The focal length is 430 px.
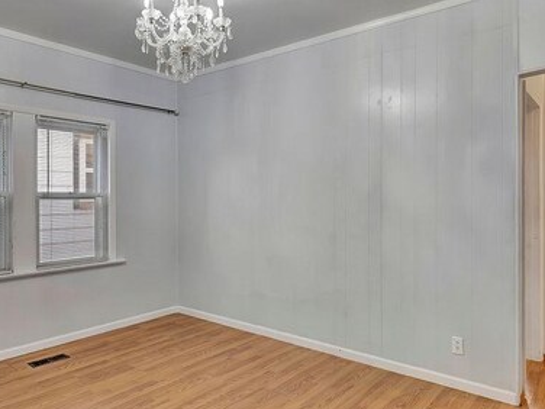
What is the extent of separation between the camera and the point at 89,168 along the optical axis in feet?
13.5

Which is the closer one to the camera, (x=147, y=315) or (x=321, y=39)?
(x=321, y=39)

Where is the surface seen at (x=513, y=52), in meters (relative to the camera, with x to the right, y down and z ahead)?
(1.53, -0.97, 2.80)

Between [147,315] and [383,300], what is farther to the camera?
[147,315]

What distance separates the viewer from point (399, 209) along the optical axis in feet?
11.0

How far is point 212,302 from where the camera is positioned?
15.1 ft

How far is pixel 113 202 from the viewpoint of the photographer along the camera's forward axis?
165 inches

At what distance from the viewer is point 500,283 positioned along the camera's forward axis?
2909mm

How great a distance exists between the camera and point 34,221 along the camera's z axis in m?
3.63

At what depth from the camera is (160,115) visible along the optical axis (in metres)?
4.65

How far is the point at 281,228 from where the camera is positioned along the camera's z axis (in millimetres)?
4033

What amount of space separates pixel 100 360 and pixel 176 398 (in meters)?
0.96

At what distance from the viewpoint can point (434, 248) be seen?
10.4 ft

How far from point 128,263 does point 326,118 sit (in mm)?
2459

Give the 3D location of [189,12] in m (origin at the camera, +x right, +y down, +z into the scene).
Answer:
(-0.47, -1.08, 2.36)

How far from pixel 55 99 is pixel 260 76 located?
6.21 ft

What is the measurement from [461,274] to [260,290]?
1862 millimetres

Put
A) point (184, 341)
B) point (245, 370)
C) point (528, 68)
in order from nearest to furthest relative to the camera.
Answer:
point (528, 68)
point (245, 370)
point (184, 341)

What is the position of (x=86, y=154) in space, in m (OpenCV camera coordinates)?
(-1.81, -0.49, 4.08)

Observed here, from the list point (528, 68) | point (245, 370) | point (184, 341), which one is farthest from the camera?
point (184, 341)

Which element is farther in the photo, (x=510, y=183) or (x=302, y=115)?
(x=302, y=115)

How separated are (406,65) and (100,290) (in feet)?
11.1

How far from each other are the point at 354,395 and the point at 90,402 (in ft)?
5.78
